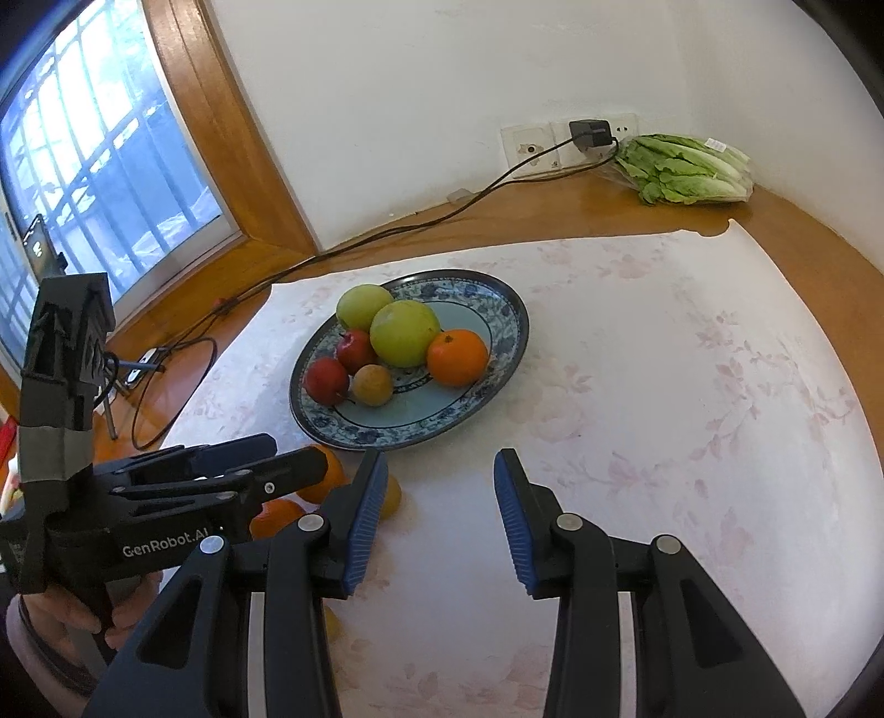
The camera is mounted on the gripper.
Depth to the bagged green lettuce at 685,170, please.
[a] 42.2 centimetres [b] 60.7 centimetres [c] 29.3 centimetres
[c] 29.3 centimetres
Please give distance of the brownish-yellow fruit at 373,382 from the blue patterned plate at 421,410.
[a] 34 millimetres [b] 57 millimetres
[a] 34 millimetres
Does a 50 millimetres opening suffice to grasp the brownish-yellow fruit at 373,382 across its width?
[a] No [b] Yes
[b] Yes
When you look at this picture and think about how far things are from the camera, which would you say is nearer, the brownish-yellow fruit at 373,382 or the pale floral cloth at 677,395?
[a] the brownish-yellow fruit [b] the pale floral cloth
[b] the pale floral cloth
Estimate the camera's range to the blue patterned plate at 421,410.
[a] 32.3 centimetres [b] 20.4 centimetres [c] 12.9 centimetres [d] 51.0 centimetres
[b] 20.4 centimetres
